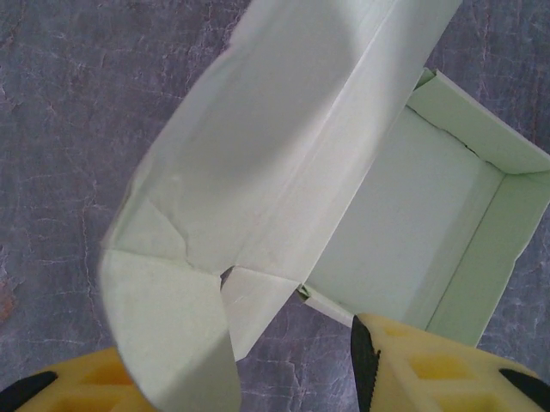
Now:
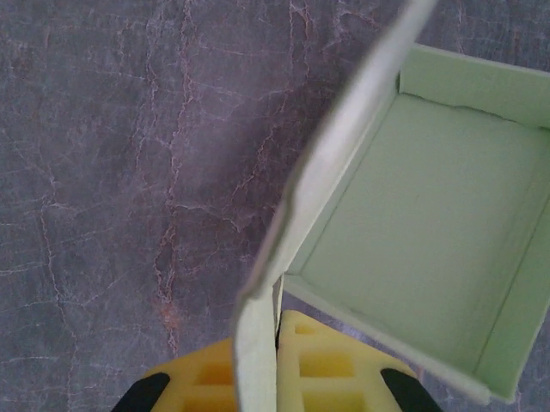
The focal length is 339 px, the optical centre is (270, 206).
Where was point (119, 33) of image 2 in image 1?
[163, 57]
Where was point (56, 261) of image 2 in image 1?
[91, 256]
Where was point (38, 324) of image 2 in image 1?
[70, 311]
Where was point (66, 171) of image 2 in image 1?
[107, 176]
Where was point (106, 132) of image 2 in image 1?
[144, 144]
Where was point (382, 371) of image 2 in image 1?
on the gripper
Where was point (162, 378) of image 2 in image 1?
on the gripper
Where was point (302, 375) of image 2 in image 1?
on the gripper
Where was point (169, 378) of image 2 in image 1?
on the gripper
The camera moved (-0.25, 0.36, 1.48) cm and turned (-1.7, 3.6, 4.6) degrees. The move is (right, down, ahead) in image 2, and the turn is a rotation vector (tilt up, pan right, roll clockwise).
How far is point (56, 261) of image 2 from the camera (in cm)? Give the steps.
Same point in image 1: (91, 256)
Lens distortion: small
With the camera's turn undone = (91, 256) rotated by (1.7, -3.6, -4.6) degrees = (68, 263)
Disparity in x = 68 − 56 = 12 px
Pixels from centre = 68 − 270 = -202 px
Depth = (focal length × move right − pixels from centre × move ahead) ÷ disparity = (339 × (-0.25) − (-202) × 1.48) ÷ 12 = (-84.75 − (-298.96)) ÷ 12 = 214.21 ÷ 12 = 17.9 cm
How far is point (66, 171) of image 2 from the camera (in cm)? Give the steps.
Same point in image 1: (107, 176)
Lens distortion: small
With the camera's turn undone = (107, 176) rotated by (1.7, -3.6, -4.6) degrees = (77, 179)
Disparity in x = 77 − 66 = 11 px
Pixels from centre = 77 − 270 = -193 px
Depth = (focal length × move right − pixels from centre × move ahead) ÷ disparity = (339 × (-0.25) − (-193) × 1.48) ÷ 11 = (-84.75 − (-285.64)) ÷ 11 = 200.89 ÷ 11 = 18.3 cm
